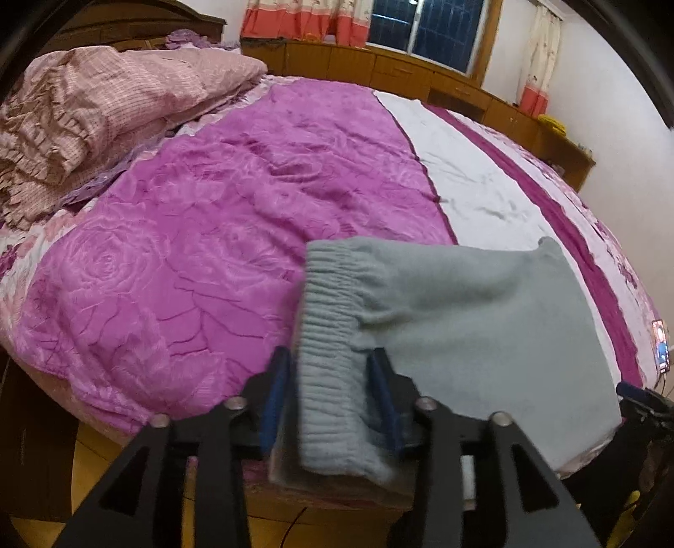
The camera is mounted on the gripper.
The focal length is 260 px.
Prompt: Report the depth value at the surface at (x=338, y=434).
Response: approximately 0.087 metres

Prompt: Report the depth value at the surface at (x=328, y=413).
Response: approximately 0.093 metres

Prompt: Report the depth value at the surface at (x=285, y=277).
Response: approximately 0.172 metres

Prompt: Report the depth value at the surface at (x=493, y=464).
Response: approximately 0.047 metres

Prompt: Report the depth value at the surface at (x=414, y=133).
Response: approximately 0.507 metres

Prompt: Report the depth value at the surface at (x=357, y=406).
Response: approximately 0.098 metres

